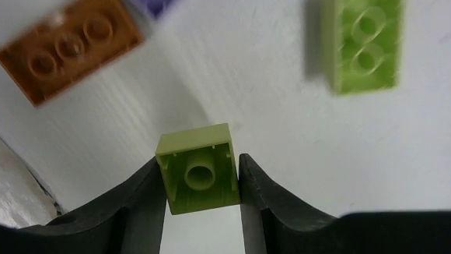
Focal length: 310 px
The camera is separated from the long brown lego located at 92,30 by 14 centimeters.
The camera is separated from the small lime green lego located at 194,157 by 14 centimeters.
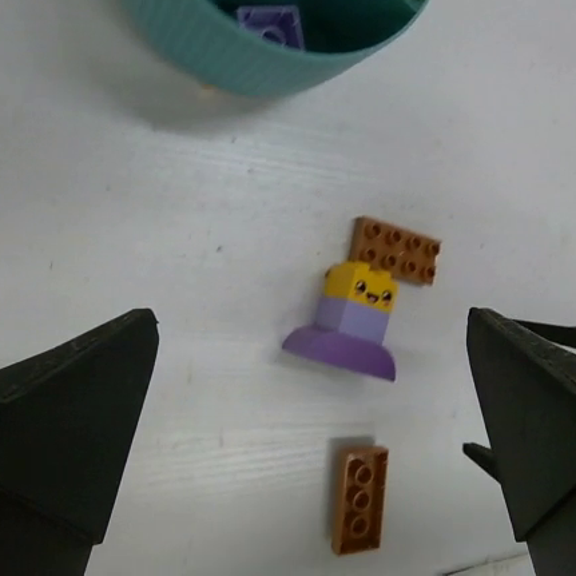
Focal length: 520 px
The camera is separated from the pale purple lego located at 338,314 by 30 centimeters.
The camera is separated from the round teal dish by 26 centimeters.
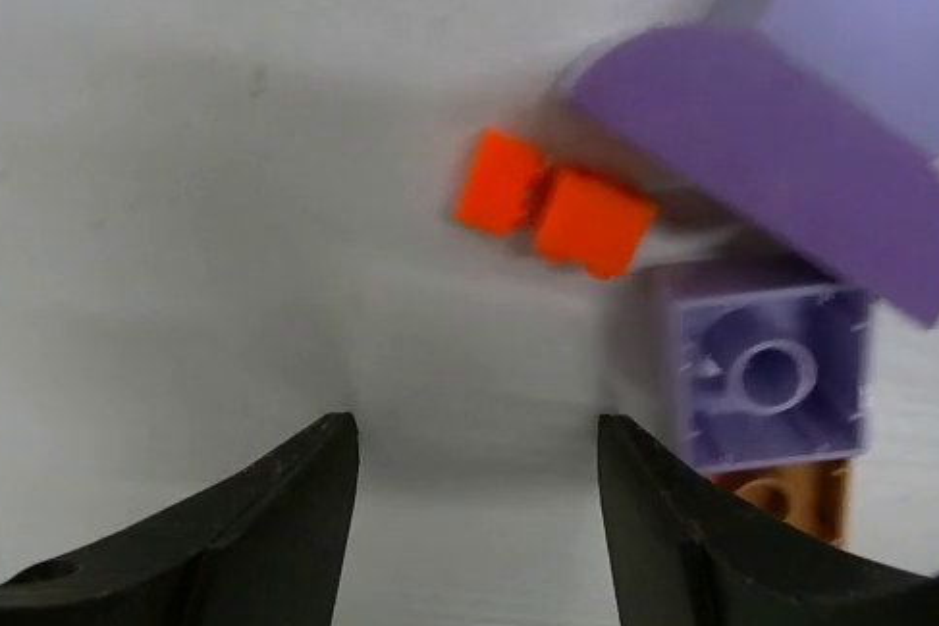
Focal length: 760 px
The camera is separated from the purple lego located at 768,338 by 12 centimeters.
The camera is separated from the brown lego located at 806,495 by 14 centimeters.
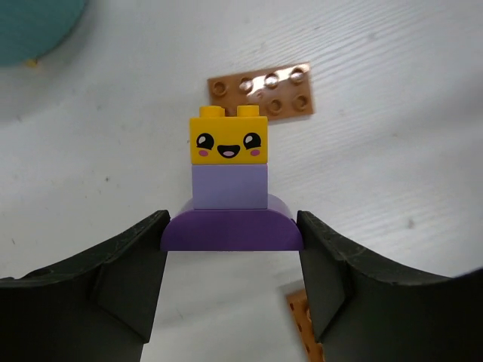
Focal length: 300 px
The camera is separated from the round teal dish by 16 centimeters.
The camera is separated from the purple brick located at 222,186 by 12 centimeters.
